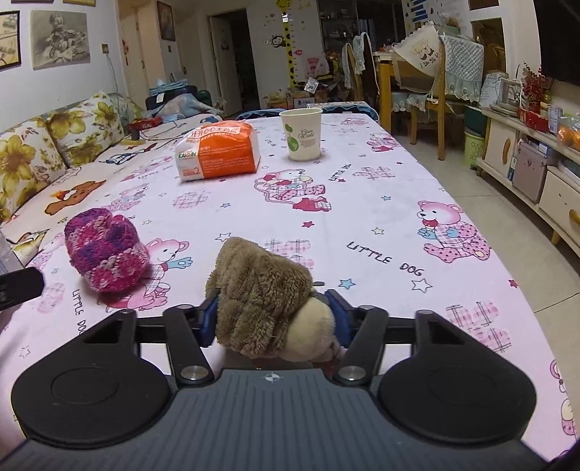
From the look of it, pixel (x=152, y=239) is 270 millimetres from the camera.
From the look of it, pixel (x=318, y=47) is 3286 millimetres from the camera.
From the look of it, pixel (x=407, y=18) is 2083 millimetres from the camera.
From the look of it, pixel (x=73, y=272) is 233 millimetres from the camera.
From the look of it, pixel (x=332, y=189) is 316 millimetres from the camera.
From the look of it, pixel (x=53, y=136) is 942 millimetres from the camera.
